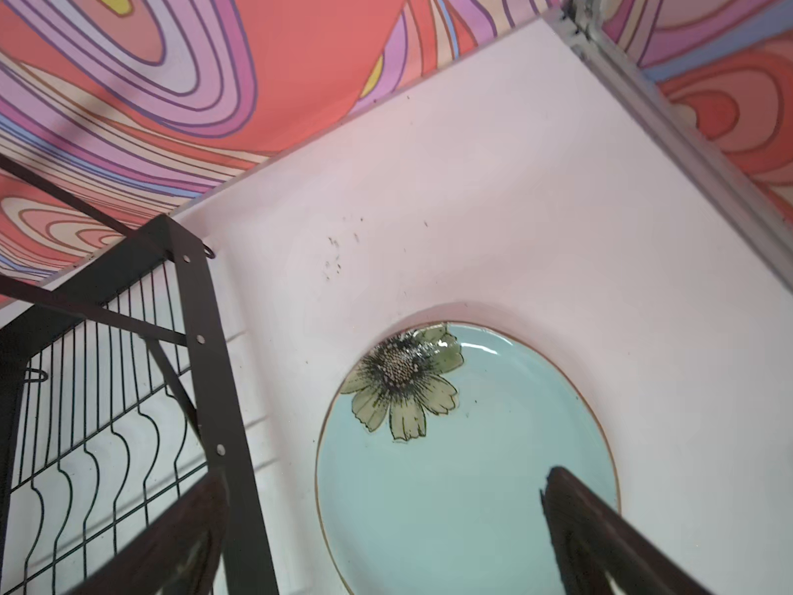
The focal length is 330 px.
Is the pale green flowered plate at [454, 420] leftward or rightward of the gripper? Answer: Right.
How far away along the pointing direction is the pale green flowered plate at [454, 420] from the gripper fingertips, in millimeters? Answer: 125 millimeters.
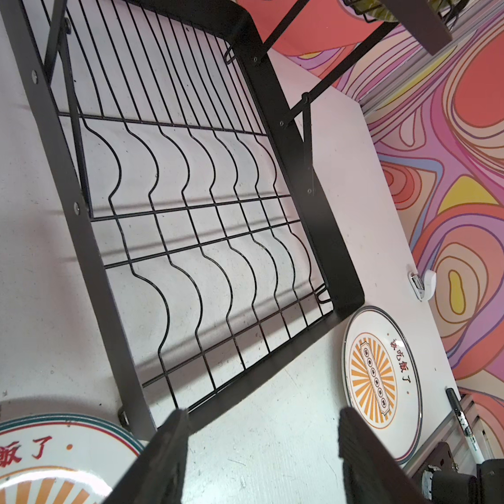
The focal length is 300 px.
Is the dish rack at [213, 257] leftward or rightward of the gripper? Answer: Left.
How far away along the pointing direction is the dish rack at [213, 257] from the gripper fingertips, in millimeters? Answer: 210 millimeters.
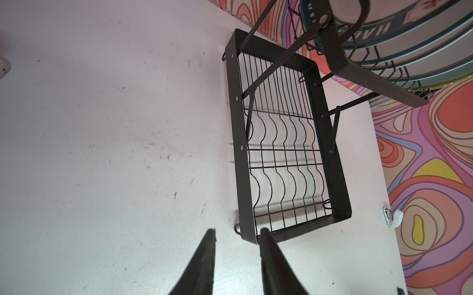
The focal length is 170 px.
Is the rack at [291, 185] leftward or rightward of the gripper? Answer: Right.
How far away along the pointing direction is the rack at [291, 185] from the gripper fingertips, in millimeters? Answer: 251 millimeters.
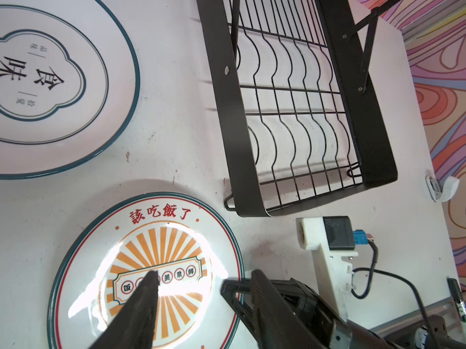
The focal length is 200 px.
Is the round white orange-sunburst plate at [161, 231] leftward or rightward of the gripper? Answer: Left.
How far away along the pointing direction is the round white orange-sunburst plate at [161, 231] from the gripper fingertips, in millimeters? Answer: 96 millimeters.
